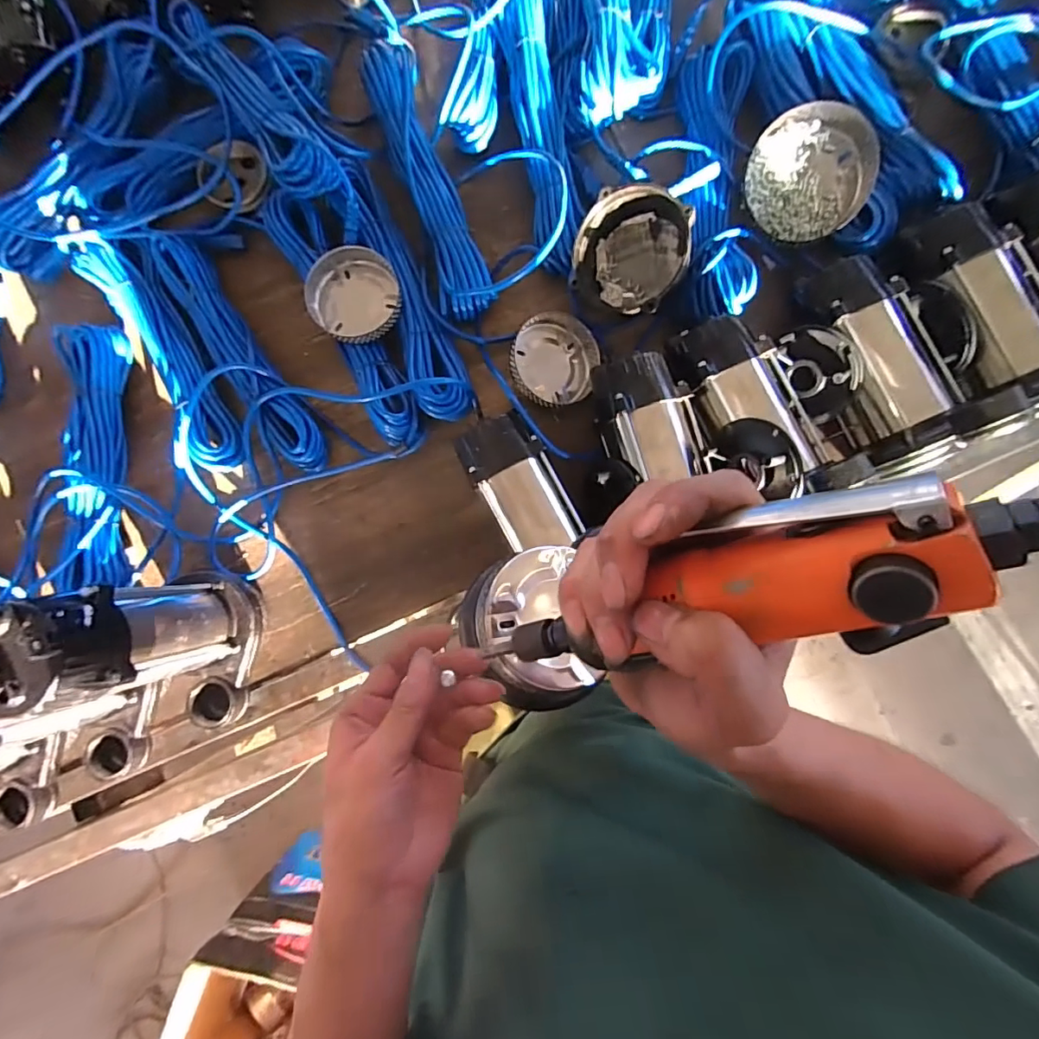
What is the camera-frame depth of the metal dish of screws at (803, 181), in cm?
57.2
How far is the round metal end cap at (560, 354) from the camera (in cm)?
61.0
